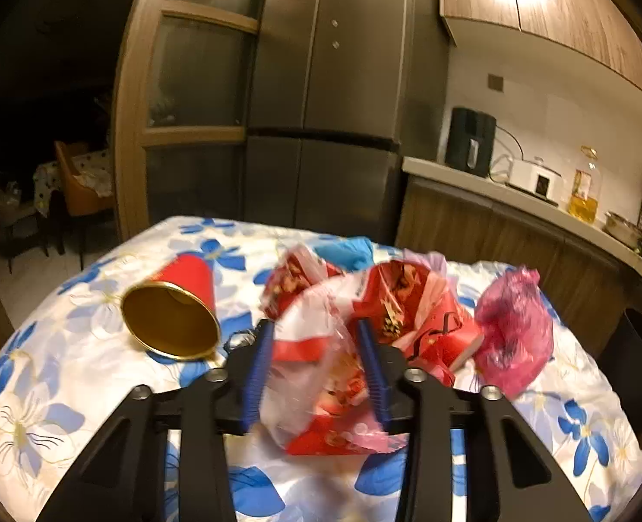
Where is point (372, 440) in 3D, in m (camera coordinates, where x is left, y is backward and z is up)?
(-0.025, -0.103, -0.086)

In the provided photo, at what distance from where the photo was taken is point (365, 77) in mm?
702

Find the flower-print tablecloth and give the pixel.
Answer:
(60, 401)

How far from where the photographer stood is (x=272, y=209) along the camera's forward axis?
113.3 centimetres

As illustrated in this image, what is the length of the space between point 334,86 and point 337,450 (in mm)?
973

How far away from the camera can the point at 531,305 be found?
0.17m

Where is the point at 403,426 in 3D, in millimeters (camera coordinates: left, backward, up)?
(-24, -62, -47)

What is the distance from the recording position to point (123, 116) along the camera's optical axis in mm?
649

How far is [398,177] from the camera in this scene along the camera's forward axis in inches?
33.89

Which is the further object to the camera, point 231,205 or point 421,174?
point 231,205

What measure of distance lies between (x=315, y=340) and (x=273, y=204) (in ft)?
3.44

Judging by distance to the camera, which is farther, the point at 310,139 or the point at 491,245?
the point at 310,139

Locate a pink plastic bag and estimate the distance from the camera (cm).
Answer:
(511, 328), 18.1 cm

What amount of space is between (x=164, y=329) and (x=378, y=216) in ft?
2.52

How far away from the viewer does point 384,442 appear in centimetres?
10.4

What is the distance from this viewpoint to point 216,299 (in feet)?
0.83

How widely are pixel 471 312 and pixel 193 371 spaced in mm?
319

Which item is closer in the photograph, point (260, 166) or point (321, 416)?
point (321, 416)

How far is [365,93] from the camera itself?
0.73m
